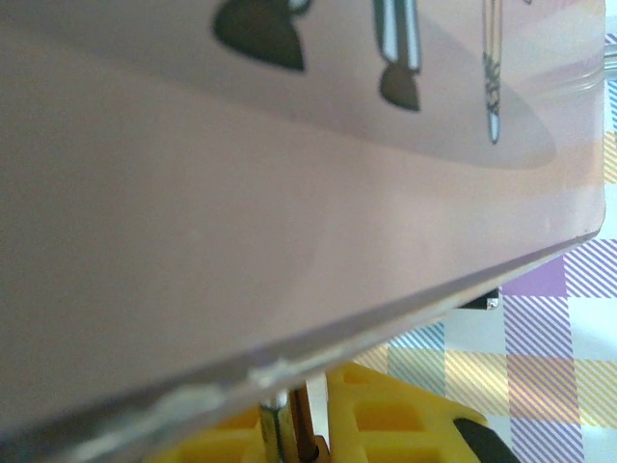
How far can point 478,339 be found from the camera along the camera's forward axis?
1.910 feet

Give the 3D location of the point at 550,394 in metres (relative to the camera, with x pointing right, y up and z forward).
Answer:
(0.356, -0.233, 0.538)

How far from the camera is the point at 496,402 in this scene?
55.5cm

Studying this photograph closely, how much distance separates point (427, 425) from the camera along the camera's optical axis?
0.060m

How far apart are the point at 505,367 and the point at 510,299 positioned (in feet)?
0.338

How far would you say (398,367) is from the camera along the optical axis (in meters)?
0.604

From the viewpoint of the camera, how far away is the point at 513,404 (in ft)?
1.798

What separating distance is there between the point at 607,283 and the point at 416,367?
1.003 feet

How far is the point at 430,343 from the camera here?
60.0cm

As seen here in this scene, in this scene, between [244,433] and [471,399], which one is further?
[471,399]

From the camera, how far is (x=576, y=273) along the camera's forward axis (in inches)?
22.33

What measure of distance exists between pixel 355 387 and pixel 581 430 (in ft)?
2.071

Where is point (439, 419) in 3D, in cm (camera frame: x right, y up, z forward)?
(2.2, -3.1, 6.2)

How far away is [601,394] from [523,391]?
0.318ft

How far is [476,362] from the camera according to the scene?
57.5cm
